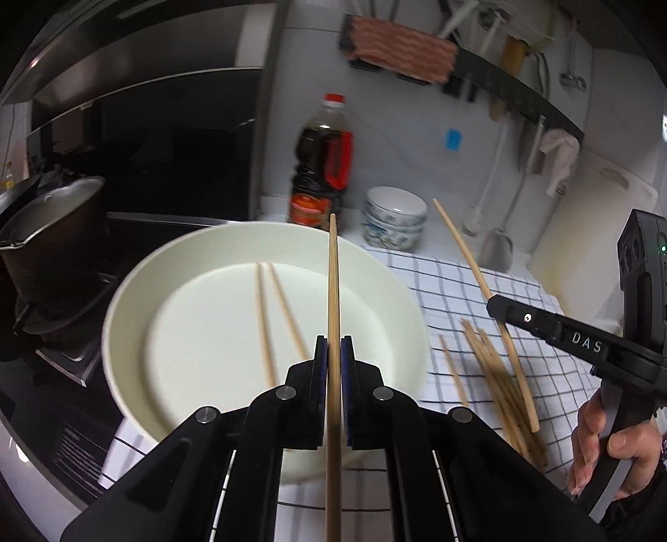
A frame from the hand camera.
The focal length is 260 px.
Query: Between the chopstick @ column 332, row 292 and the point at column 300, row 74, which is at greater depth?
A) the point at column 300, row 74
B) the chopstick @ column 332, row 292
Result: A
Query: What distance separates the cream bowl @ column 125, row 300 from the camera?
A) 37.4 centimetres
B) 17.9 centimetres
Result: B
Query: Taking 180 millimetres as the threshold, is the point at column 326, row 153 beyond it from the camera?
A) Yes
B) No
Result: A
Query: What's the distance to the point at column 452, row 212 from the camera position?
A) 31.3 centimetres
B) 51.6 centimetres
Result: B
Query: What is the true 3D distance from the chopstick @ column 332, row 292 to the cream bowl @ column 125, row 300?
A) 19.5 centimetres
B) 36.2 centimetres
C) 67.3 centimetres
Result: A
